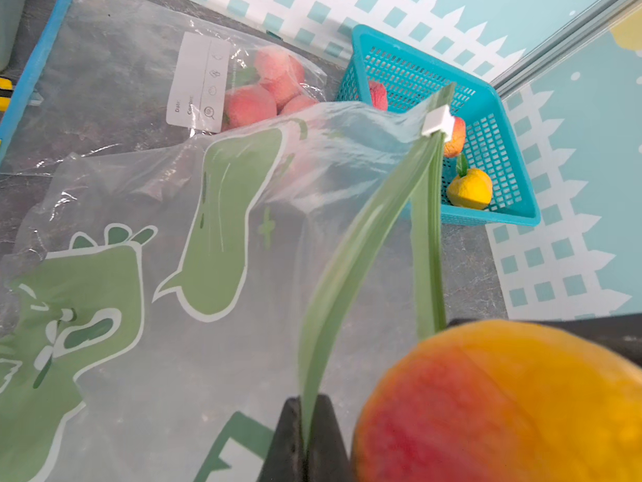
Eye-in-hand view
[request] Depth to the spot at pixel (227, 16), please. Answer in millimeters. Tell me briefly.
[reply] The spot at pixel (227, 16) sits 530 mm from the camera.
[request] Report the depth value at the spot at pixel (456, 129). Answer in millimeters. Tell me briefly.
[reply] The camera sees the spot at pixel (456, 129) at a depth of 628 mm.
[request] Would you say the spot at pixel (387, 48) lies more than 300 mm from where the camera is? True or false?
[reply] true
